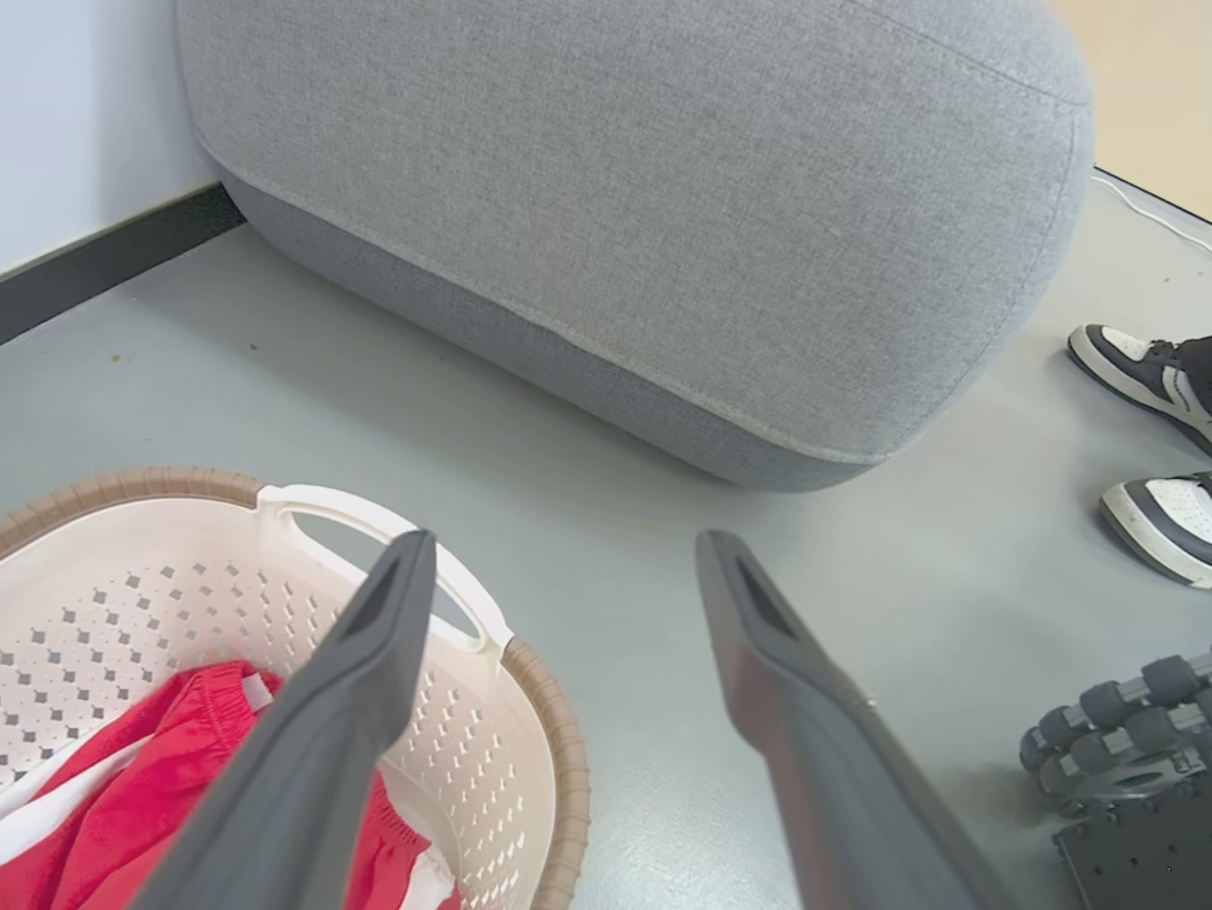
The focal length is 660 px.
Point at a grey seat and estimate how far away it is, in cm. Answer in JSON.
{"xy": [714, 202], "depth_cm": 33.4}
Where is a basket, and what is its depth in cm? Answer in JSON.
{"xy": [152, 575], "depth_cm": 26.1}
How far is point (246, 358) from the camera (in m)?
0.50
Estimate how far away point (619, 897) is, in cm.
32.2
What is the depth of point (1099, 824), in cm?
33.6
